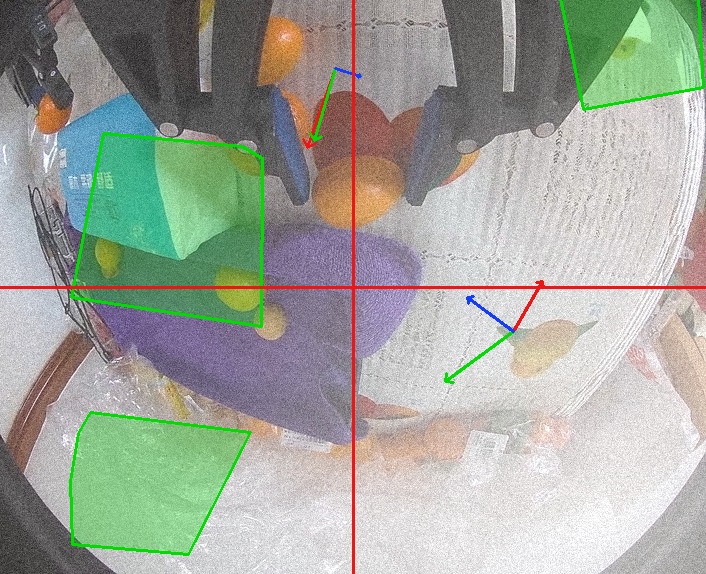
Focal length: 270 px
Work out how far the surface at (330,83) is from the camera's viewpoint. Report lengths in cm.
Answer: 10.7
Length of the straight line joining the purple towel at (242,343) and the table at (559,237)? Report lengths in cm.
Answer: 25.6
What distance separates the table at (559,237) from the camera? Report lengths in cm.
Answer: 12.2
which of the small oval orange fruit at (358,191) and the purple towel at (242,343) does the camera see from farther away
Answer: purple towel
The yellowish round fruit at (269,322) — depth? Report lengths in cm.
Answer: 17.0
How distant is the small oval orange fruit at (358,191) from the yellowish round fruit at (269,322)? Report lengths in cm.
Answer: 11.0
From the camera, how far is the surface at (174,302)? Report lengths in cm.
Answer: 21.9
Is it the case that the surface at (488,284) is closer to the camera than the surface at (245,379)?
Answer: Yes
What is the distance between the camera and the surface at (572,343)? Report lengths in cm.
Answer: 15.7
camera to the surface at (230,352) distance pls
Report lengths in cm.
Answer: 23.6
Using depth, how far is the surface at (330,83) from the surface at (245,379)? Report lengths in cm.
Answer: 27.9
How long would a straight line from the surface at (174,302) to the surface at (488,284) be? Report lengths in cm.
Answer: 26.7
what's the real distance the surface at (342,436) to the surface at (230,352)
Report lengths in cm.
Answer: 13.4
